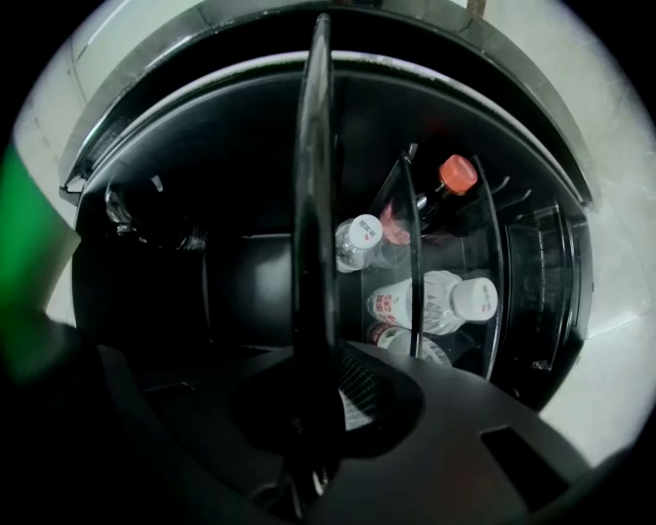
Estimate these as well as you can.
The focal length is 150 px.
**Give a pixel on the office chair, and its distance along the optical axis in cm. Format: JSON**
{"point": null, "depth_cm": null}

